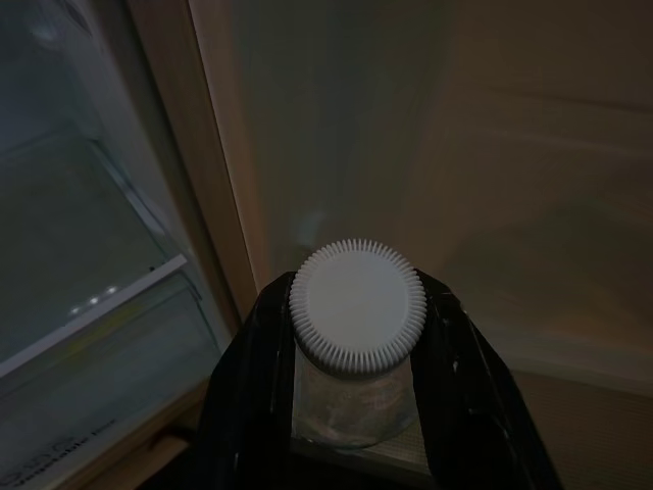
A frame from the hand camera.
Input: Camera distance of the bottle at pixel x=356, y=352? Report lengths in millimetres. Just the number.
Output: 80
Input: Length of the straight line joining the white cap at pixel x=356, y=304 and the bottle at pixel x=356, y=352? Report lengths in millimetres. Just the number.
Output: 10
Input: Could you estimate how much farther the surface at x=144, y=469 is from the camera than the white cap at pixel x=356, y=304? Report lengths in millimetres. Just the number.
Output: 395
Input: camera to the surface at x=223, y=378 distance pls
Report lengths in millimetres. Just the number.
Output: 71
Input: Let me know the depth of the surface at x=153, y=295. Report lengths in millimetres. Just the number.
Output: 383
Input: What's the z-distance of the surface at x=168, y=49 from the camera? Report lengths in millimetres. Just the number.
Output: 158
Input: What's the camera depth reading for the surface at x=17, y=396? Report lengths in millimetres. Just the number.
Output: 312
